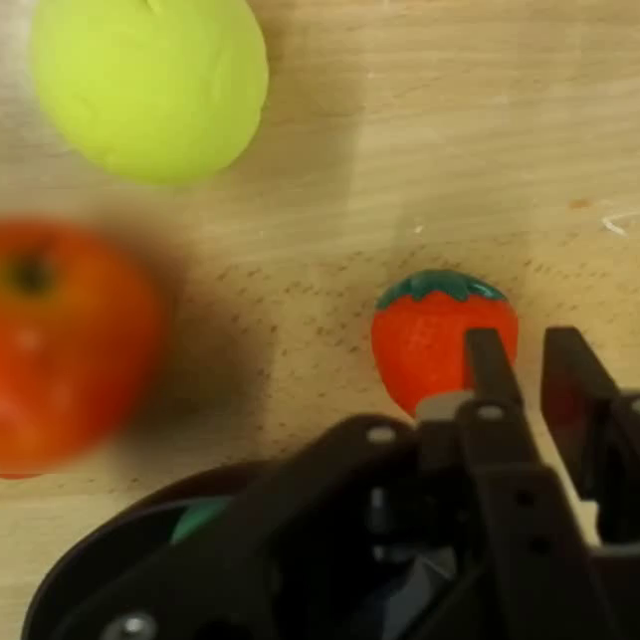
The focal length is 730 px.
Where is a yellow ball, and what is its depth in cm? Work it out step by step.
Position in the image: (149, 66)
Endpoints: (37, 92), (266, 92)
Size in the image = 266 - 37 = 229 px
Physical size ~ 5.8 cm
Depth = focal length * physical size / size in the image = 730 * 5.8 / 229 = 18.5 cm
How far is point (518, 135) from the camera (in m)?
0.225
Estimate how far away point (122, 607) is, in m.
0.082
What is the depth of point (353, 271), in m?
0.245
